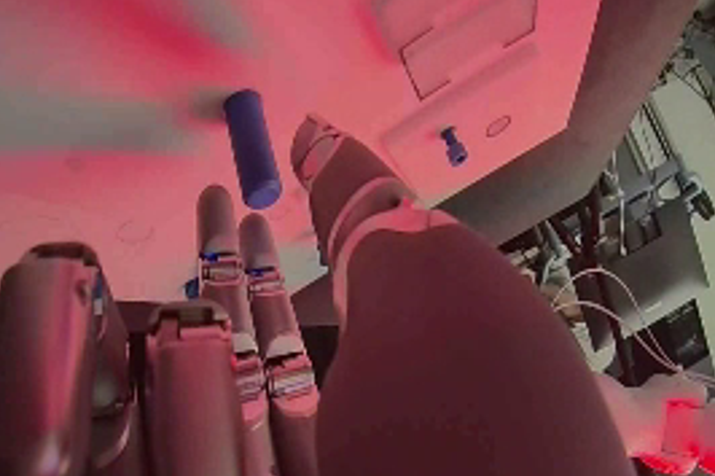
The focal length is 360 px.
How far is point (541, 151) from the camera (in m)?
0.359
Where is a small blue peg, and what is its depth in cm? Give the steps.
Pixel: (254, 146)
Edge pixels: (239, 93), (266, 208)
Span in pixels = √((266 - 239)² + (208 - 93)²) = 118 px
Real span ≈ 4.1 cm
Depth = focal length × real span / span in pixels = 360 × 4.1 / 118 = 12.5 cm
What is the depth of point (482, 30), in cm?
14.2
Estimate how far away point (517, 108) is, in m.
0.244
